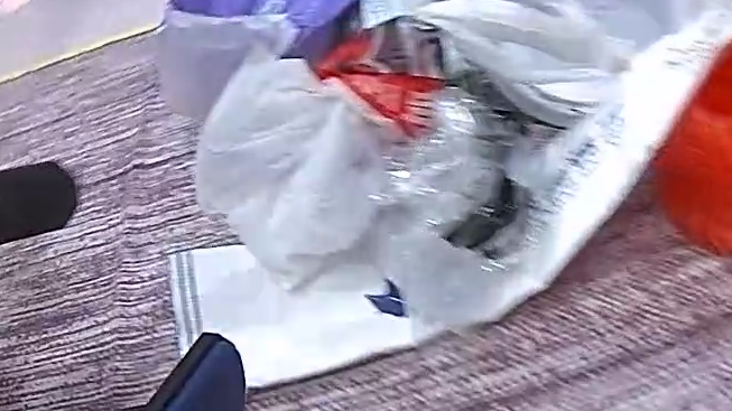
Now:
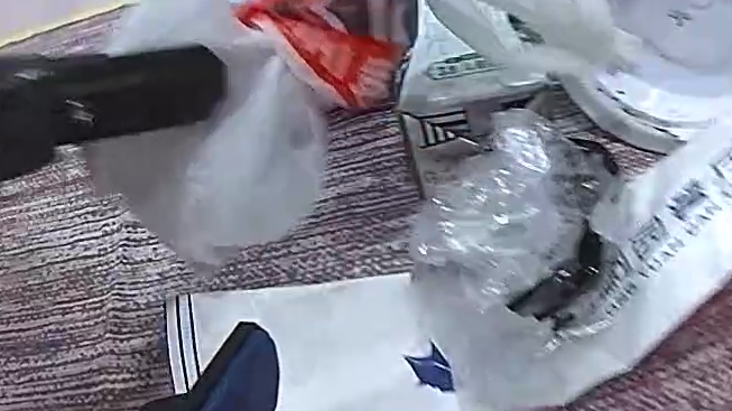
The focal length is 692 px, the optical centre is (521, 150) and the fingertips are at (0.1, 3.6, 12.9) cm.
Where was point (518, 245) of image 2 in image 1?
[449, 189]
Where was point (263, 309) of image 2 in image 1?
[252, 264]
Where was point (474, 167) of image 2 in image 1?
[412, 130]
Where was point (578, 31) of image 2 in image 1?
[495, 36]
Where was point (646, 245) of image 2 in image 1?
[552, 190]
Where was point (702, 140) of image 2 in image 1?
[598, 110]
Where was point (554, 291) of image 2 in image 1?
[480, 225]
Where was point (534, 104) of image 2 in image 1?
[462, 85]
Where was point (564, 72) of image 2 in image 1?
[486, 67]
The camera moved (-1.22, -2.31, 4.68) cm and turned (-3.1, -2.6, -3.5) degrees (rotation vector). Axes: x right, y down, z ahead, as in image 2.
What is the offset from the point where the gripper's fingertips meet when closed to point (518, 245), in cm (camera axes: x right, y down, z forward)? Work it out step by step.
Match in image 1: (449, 189)
Lens distortion: small
Without the rotation = (449, 189) rotated by (3.1, 2.6, 3.5) degrees = (480, 148)
Disparity in y = 148 - 245 = -97 px
Pixels from centre = 148 - 150 = -2 px
Depth = (focal length * move down - pixels from centre * move ahead) / disparity = (692 * (-2.31) - (-2) * 4.68) / (-97) = (-1598.52 - (-9.36)) / (-97) = -1589.16 / (-97) = 16.4 cm
Right of the camera = (x - centre x) * depth / focal length = (518 - 521) * 16.4 / 692 = -0.1 cm
Down from the camera = (y - centre y) * depth / focal length = (245 - 150) * 16.4 / 692 = 2.3 cm
From the fingertips = (right, down, depth) - fingertips = (-0.1, 2.3, 16.4) - (0.1, 3.6, 12.9) = (-0.2, -1.3, 3.5) cm
If I closed now, would that point be between the fingertips? no
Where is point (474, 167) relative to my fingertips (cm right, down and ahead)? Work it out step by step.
Match in image 1: (412, 130)
Lens distortion: small
Without the rotation = (412, 130) rotated by (3.1, 2.6, 3.5) degrees = (446, 87)
Disparity in y = 87 - 167 = -80 px
Pixels from centre = 87 - 150 = -63 px
Depth = (focal length * move down - pixels from centre * move ahead) / disparity = (692 * (-2.31) - (-63) * 4.68) / (-80) = (-1598.52 - (-294.84)) / (-80) = -1303.68 / (-80) = 16.3 cm
Right of the camera = (x - centre x) * depth / focal length = (474 - 521) * 16.3 / 692 = -1.1 cm
Down from the camera = (y - centre y) * depth / focal length = (167 - 150) * 16.3 / 692 = 0.4 cm
From the fingertips = (right, down, depth) - fingertips = (-1.1, 0.4, 16.3) - (0.1, 3.6, 12.9) = (-1.2, -3.2, 3.4) cm
If I closed now, would that point be between the fingertips? no
